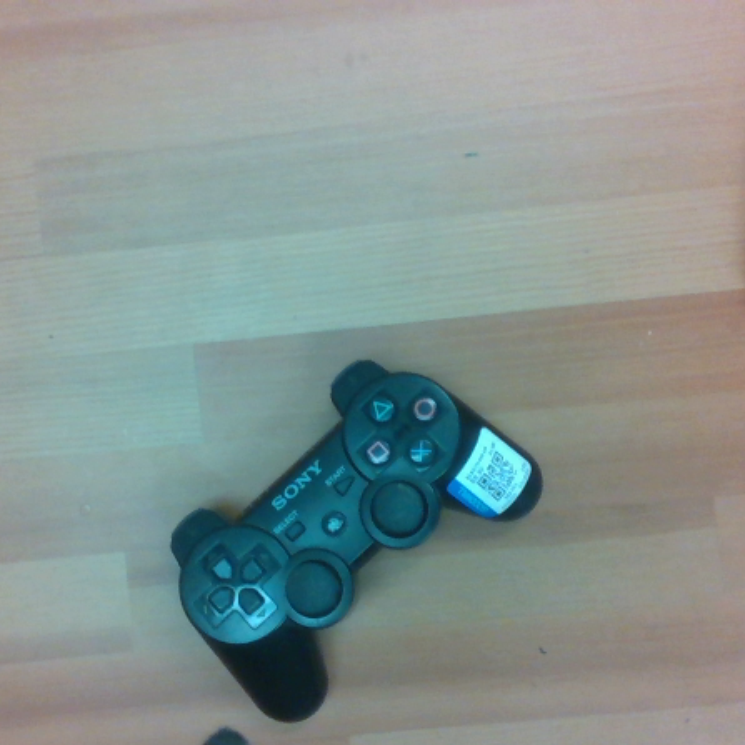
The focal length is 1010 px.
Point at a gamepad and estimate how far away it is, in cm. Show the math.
Location: (267, 579)
Endpoints: (213, 649), (470, 409)
Size in pixels = √((470 − 213)² + (649 − 409)²) = 352 px
Physical size ≈ 13.7 cm
Distance from the camera = focal length × physical size / size in pixels = 1010 × 13.7 / 352 = 39.3 cm
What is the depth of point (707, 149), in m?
0.430
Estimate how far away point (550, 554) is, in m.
0.427
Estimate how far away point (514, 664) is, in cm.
42.6
